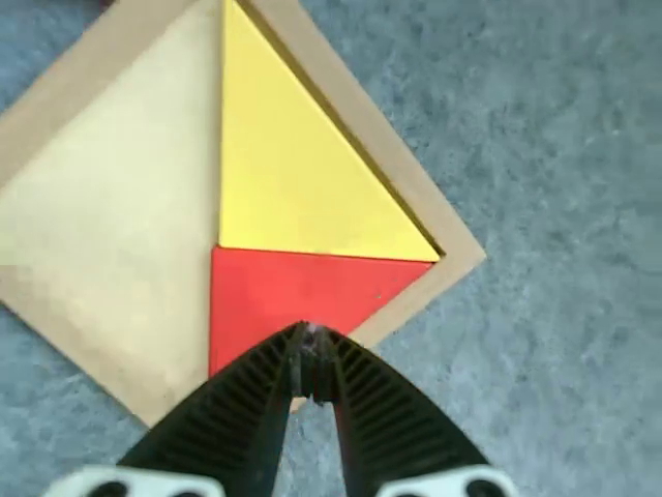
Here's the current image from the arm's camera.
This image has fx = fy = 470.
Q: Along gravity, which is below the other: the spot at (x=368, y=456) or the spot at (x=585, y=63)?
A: The spot at (x=585, y=63).
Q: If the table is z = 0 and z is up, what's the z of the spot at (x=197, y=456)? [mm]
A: 75 mm.
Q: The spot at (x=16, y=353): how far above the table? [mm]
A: 0 mm.
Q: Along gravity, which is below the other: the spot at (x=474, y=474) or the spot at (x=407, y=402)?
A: The spot at (x=407, y=402).
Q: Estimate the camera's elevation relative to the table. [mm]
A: 146 mm.
